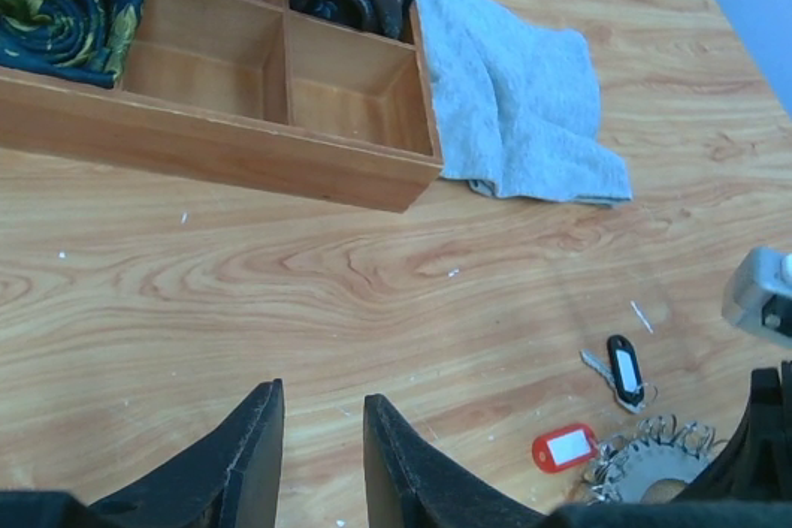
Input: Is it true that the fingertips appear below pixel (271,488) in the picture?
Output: no
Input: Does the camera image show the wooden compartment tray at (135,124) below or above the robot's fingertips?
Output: above
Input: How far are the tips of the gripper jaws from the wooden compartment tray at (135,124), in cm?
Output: 19.5 cm
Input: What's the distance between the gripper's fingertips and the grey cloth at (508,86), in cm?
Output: 33.9 cm
